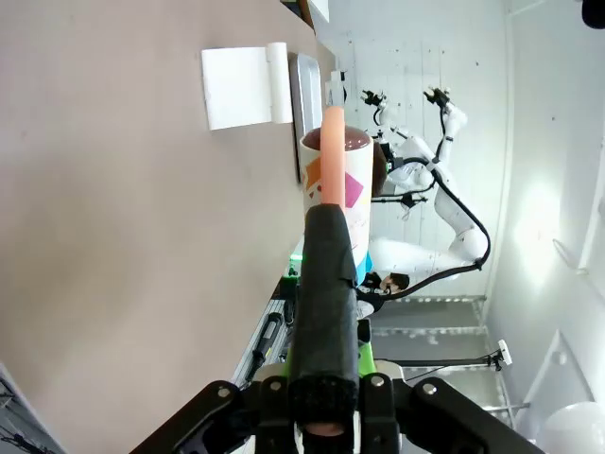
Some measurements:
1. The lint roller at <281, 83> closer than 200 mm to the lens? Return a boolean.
False
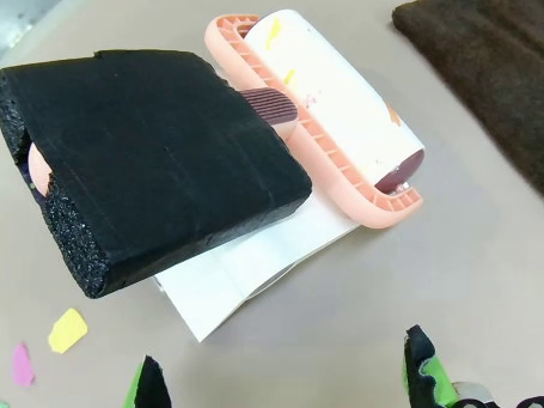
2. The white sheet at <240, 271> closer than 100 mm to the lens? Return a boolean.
False
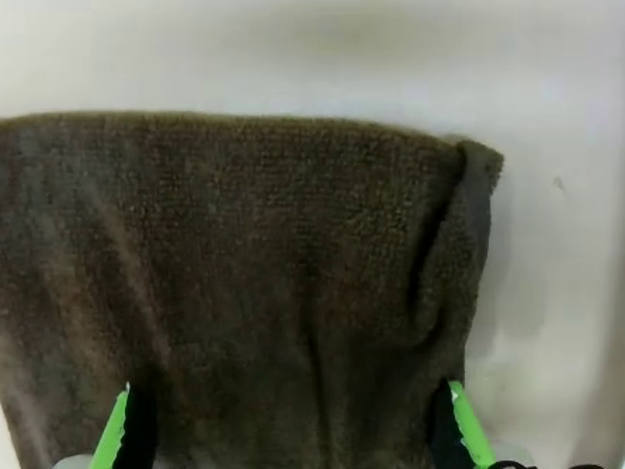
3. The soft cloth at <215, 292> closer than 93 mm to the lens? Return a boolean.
False
